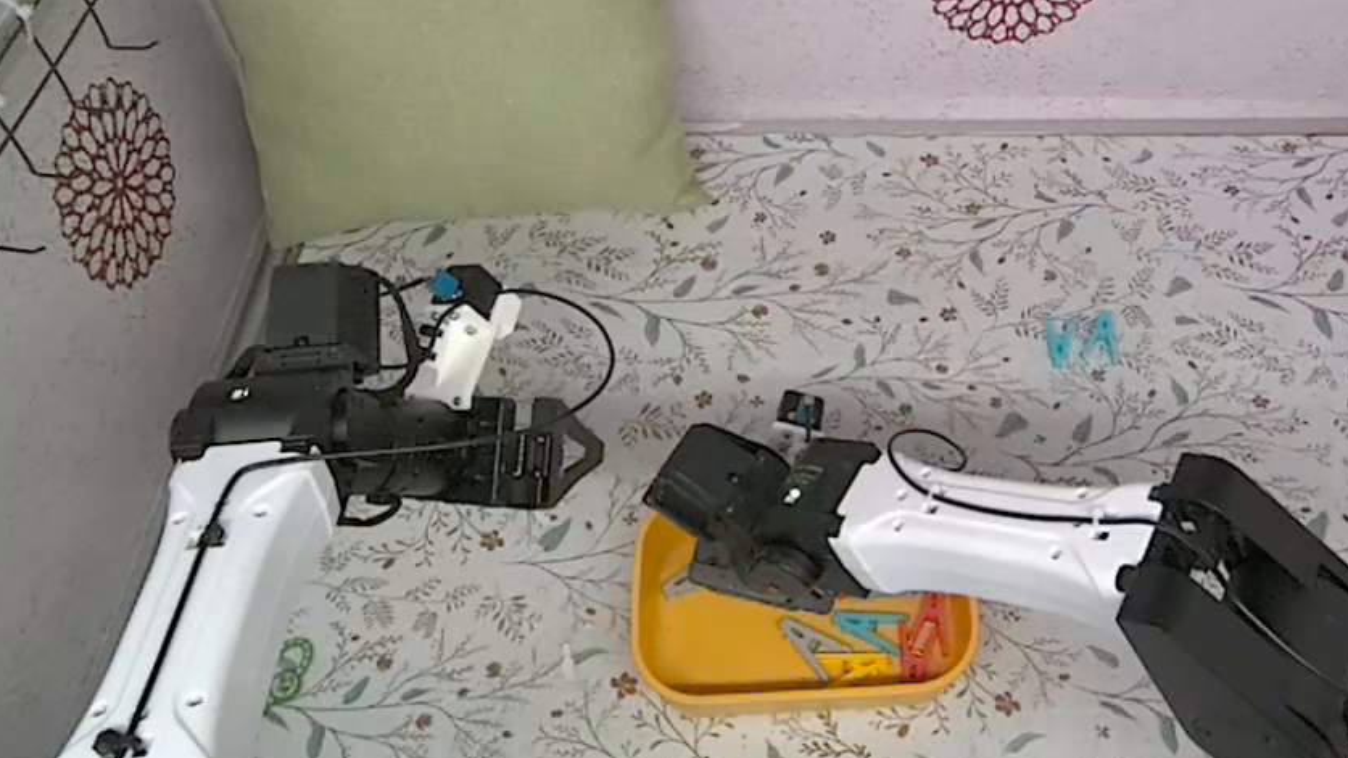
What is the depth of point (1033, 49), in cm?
122.1
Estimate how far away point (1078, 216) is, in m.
1.179
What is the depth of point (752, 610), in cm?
91.4
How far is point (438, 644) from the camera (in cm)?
90.4
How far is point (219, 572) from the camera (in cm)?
49.5
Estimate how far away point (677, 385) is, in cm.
104.8
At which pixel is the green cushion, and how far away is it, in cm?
(453, 10), 98.5 cm
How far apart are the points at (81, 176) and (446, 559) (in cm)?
40.9
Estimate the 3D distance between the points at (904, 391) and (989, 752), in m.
0.306
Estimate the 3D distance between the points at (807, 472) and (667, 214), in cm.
52.6
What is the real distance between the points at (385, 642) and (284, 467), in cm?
41.7
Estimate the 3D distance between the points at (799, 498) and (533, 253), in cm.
55.3
